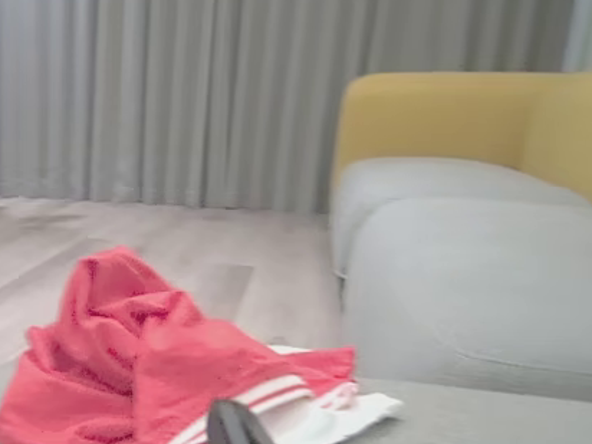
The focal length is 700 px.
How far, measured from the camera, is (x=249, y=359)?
15.80 inches

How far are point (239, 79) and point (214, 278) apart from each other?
1.726 m

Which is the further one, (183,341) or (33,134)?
(33,134)

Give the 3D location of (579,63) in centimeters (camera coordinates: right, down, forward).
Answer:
(111.7, -61.9, 355.5)

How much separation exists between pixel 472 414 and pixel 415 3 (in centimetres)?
348.8

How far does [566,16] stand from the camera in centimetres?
377.2

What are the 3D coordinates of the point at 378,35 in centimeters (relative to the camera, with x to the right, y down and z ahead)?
(34.4, -84.8, 377.7)

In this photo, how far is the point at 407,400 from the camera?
1.593ft

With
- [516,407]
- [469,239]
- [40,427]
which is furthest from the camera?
[469,239]

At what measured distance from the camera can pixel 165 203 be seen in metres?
3.884

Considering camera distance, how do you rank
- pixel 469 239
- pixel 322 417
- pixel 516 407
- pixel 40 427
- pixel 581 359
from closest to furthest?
1. pixel 40 427
2. pixel 322 417
3. pixel 516 407
4. pixel 581 359
5. pixel 469 239

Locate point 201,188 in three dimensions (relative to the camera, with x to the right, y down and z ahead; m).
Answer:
(-0.488, -0.182, 3.875)

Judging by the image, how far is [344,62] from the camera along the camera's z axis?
12.436 ft

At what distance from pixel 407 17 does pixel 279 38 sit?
0.570 m

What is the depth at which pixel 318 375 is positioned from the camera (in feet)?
1.566

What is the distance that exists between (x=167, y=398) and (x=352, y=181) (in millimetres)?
2152

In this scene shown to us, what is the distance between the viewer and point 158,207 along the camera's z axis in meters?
3.762

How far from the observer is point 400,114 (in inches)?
122.53

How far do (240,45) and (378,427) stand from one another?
351.5 cm

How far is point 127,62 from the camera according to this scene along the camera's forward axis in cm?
379.1

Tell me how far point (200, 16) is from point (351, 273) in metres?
2.519

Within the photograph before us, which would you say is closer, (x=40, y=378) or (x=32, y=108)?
(x=40, y=378)
